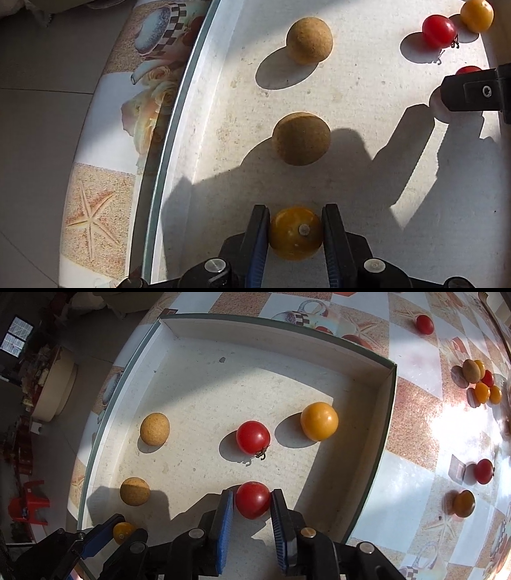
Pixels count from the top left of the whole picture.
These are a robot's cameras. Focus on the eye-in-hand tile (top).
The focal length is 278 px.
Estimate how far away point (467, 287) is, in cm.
6.0
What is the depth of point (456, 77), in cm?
12.1
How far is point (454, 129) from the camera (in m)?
0.138
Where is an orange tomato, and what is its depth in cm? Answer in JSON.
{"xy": [296, 233], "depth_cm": 10.5}
